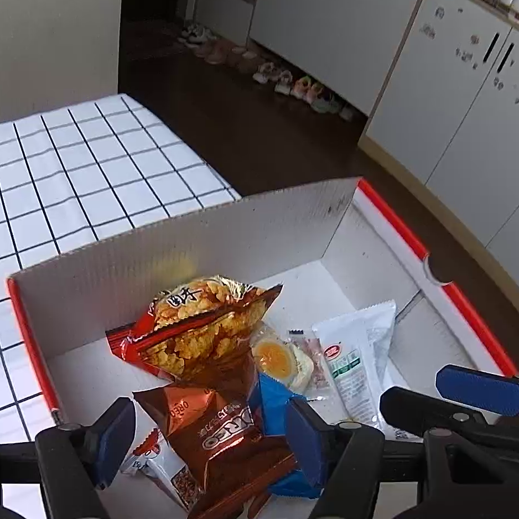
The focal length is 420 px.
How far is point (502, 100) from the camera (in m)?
1.109
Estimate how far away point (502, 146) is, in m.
1.200
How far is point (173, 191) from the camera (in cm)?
41.1
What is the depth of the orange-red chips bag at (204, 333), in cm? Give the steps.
Real size: about 5.2 cm
Endpoints: (179, 286), (218, 359)
Apparent size = sqrt((218 - 179)^2 + (359 - 286)^2) = 83 px
Distance from the camera = focal length * real size / apparent size = 420 * 5.2 / 83 = 26.3 cm
